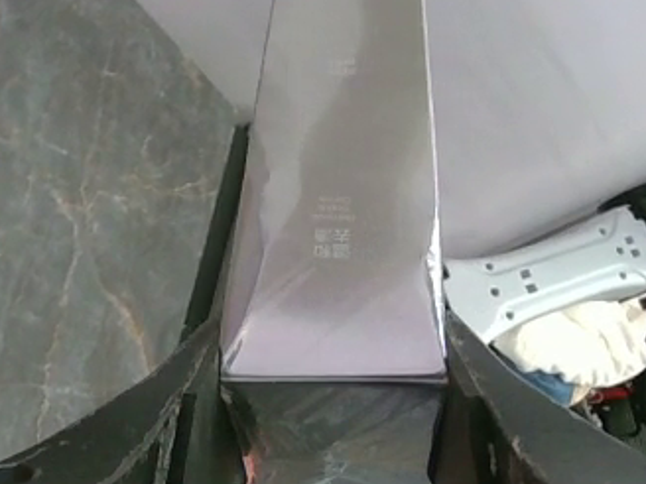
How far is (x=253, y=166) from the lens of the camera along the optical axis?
14.5 cm

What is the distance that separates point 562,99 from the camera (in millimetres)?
724

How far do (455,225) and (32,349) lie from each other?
529mm

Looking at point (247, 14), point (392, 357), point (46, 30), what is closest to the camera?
point (392, 357)

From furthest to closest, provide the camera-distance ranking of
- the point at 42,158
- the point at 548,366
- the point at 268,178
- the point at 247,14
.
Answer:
the point at 548,366 > the point at 247,14 > the point at 42,158 > the point at 268,178

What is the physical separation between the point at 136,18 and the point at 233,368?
565 mm

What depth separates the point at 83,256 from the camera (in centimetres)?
46.1

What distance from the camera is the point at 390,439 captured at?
5.06 inches

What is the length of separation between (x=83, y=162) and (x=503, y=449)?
45.6cm

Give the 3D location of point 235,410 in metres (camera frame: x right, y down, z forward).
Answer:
(-0.013, 0.026, 0.120)

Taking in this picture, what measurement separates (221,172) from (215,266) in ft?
0.321

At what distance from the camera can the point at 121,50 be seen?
588 millimetres

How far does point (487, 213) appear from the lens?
82.2cm

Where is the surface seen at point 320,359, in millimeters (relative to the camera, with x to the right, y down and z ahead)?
(0, 18, 117)

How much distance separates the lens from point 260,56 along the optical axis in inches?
27.67

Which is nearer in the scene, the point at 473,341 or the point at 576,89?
the point at 473,341

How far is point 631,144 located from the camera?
75.9 cm

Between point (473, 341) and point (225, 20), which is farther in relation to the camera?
point (225, 20)

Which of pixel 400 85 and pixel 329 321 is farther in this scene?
pixel 400 85

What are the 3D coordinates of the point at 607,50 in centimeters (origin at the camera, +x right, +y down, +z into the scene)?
(25.7, -17.4, 68.6)

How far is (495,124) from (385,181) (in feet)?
2.084

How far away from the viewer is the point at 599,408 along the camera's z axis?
12.684 feet

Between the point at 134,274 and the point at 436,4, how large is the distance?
35.9cm
